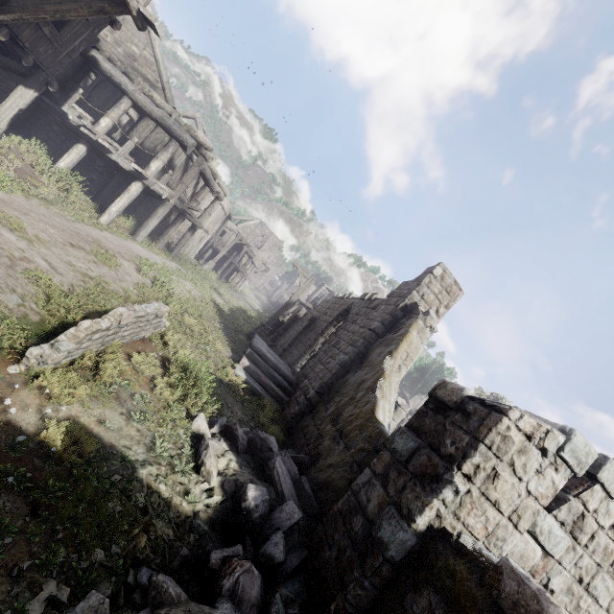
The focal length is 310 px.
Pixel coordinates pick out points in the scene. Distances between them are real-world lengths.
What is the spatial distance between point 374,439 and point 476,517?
7.34 ft

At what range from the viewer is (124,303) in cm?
726

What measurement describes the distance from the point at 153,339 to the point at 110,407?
2.75 metres

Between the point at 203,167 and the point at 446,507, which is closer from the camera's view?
the point at 446,507

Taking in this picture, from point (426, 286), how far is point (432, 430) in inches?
231

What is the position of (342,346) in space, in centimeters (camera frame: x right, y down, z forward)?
(120, 133, 1026)

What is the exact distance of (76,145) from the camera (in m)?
11.6

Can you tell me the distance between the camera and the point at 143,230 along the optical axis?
14.0 meters

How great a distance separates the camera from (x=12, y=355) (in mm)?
3898

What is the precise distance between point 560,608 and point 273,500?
3.67 metres

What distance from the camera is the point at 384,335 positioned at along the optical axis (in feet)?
30.5

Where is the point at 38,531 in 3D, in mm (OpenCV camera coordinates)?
(-2404, 2017, 2752)

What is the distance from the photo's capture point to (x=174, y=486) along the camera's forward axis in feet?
14.2

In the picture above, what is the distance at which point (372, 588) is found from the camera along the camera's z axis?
361 cm

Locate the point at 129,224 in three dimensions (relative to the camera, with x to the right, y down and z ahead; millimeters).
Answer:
(-8473, -3906, 14617)

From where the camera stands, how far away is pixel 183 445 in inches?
203

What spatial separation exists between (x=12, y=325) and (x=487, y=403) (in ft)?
21.0

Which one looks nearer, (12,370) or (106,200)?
(12,370)

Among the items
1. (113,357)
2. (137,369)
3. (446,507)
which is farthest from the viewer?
(137,369)

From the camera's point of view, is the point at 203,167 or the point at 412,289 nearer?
the point at 412,289

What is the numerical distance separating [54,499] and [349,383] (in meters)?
6.55

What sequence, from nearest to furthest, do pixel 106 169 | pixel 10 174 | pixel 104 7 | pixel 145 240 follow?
pixel 104 7 → pixel 10 174 → pixel 106 169 → pixel 145 240

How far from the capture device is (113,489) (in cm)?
363
